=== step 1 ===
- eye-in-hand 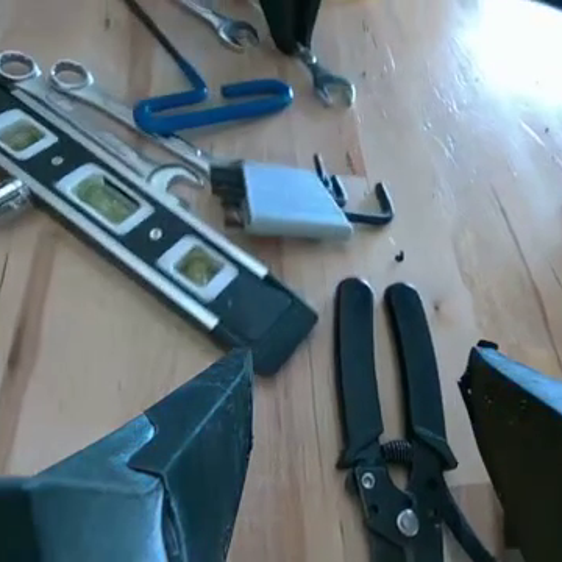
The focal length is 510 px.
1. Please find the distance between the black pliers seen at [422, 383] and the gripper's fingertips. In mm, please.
126mm.
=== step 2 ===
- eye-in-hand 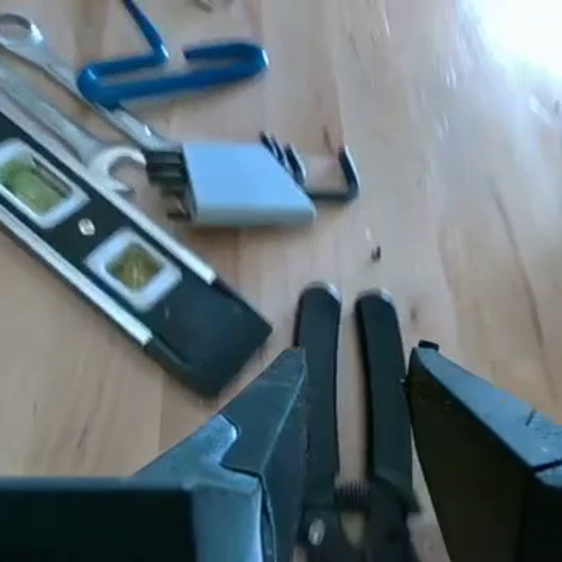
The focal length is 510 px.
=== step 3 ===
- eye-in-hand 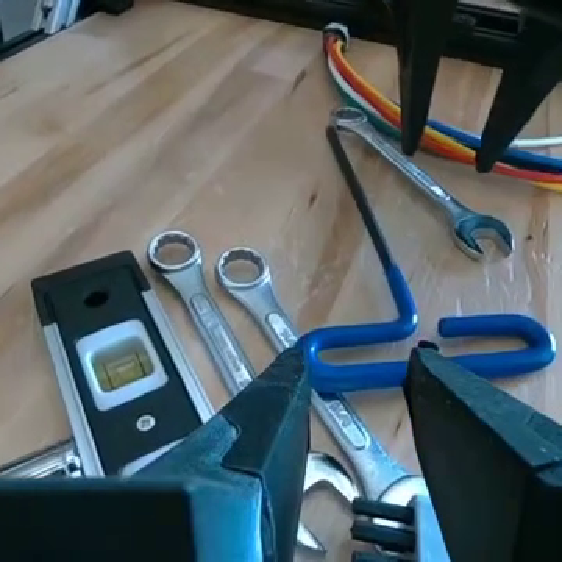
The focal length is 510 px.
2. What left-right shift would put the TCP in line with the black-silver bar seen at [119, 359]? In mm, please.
Left: 76mm.
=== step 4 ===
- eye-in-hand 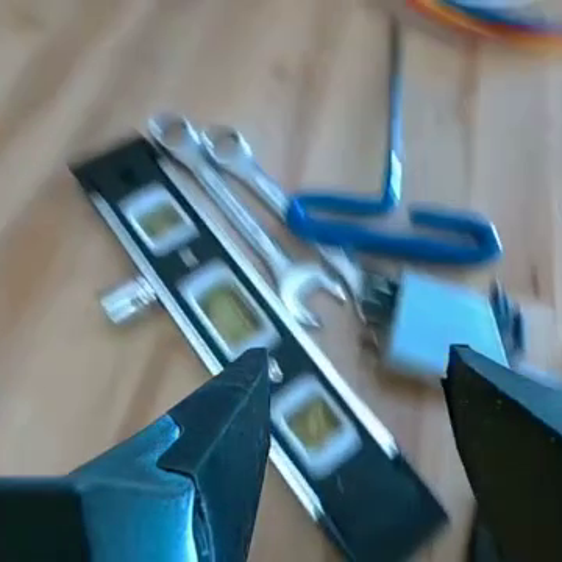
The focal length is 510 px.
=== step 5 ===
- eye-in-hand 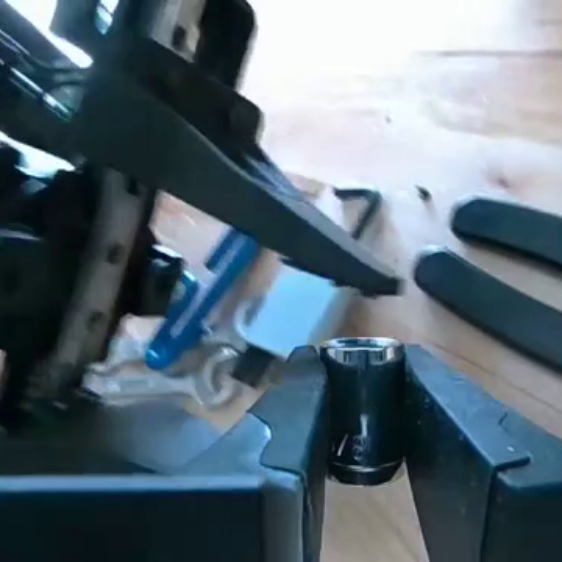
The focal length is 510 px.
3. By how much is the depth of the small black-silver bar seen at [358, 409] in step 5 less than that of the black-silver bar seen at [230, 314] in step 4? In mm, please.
117mm.
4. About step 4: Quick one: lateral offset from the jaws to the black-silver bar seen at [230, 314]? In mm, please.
Left: 46mm.
